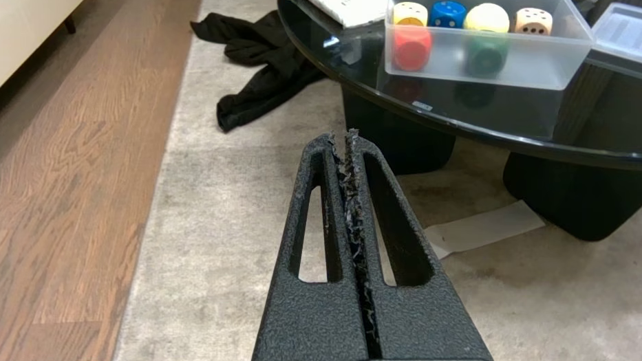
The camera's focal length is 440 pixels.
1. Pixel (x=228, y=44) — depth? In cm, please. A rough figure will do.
about 147 cm
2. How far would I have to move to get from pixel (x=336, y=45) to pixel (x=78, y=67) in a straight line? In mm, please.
about 1100 mm
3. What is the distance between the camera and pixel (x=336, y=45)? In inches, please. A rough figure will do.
about 27 in
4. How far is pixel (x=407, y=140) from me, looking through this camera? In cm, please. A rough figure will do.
about 100 cm
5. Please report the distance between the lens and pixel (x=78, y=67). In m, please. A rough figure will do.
about 1.41 m
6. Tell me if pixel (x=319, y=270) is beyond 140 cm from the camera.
no
